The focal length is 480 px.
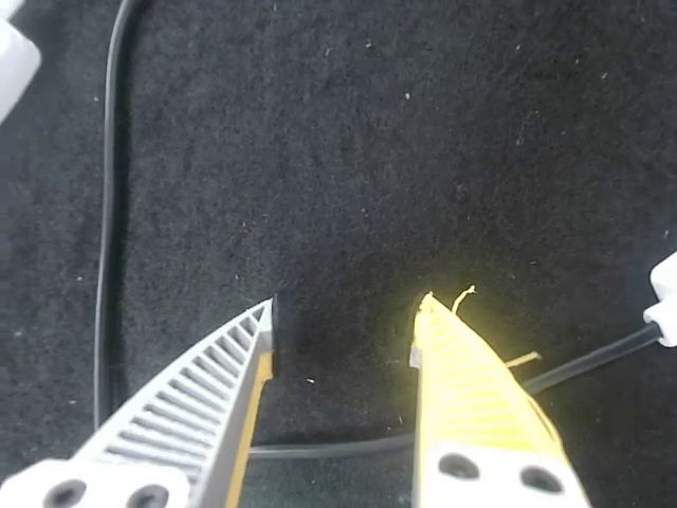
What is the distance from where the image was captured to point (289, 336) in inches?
5.35

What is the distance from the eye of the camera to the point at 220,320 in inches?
5.31

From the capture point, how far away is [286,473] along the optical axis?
0.452 feet

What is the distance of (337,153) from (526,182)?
54 mm

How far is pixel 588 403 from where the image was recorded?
0.141 m

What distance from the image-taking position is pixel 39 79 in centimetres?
13.0

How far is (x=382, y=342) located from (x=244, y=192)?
5.7cm

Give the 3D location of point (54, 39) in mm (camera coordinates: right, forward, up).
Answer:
(-73, 129, 56)

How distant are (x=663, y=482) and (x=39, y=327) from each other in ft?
0.612

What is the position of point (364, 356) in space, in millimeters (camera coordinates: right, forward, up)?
(11, 137, -31)

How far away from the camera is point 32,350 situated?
0.133 meters

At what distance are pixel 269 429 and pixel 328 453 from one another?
0.018 m

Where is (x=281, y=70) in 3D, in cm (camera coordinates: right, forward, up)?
(-1.2, 13.3, 4.9)

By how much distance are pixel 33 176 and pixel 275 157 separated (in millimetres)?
65

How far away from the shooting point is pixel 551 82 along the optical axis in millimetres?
137

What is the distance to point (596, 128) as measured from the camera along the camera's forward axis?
0.453 ft

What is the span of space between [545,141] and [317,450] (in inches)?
4.30

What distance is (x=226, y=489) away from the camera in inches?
3.07
